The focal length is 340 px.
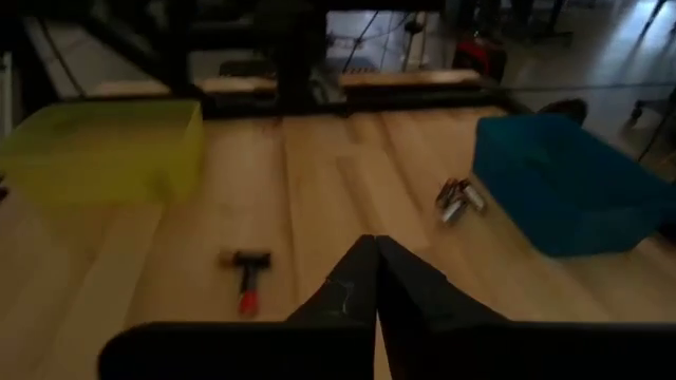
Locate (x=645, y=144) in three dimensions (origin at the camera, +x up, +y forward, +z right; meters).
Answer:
(0.319, 2.265, 2.043)

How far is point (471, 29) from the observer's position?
4.211m

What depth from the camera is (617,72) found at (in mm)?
3357

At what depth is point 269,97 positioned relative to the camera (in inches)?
22.30

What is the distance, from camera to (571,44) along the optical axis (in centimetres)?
407.3

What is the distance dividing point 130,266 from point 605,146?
1.664 ft

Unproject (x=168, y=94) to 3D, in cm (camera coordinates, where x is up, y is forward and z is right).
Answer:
(16.5, 57.7, -29.3)

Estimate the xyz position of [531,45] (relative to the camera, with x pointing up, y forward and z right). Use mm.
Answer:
(1713, 3981, 2245)

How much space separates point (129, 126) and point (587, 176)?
0.580 m

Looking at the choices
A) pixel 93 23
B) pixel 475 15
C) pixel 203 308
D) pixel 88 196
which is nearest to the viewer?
pixel 203 308

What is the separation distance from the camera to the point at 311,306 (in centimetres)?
6.2

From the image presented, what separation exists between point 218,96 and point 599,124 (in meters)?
2.896

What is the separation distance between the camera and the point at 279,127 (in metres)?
0.525

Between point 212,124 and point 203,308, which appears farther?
point 212,124

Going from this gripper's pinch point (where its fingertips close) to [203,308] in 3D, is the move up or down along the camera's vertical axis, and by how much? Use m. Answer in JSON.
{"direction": "down", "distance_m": 0.077}

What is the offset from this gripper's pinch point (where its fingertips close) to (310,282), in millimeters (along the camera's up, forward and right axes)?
(-62, 192, -38)

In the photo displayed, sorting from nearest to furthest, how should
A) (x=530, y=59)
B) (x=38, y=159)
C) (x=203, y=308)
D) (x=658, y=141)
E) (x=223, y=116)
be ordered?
1. (x=203, y=308)
2. (x=38, y=159)
3. (x=223, y=116)
4. (x=658, y=141)
5. (x=530, y=59)

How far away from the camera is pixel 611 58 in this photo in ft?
12.065

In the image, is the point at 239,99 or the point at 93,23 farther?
the point at 239,99

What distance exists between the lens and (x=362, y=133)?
517 mm

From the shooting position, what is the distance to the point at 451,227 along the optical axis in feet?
1.188

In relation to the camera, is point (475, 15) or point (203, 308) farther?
point (475, 15)

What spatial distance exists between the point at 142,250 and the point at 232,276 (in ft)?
0.320

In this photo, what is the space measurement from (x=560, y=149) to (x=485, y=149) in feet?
0.391

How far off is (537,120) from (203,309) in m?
0.442

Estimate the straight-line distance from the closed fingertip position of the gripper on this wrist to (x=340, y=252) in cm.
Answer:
22.4

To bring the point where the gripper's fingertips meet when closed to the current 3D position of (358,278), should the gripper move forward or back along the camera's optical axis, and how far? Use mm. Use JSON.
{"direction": "back", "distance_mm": 36}
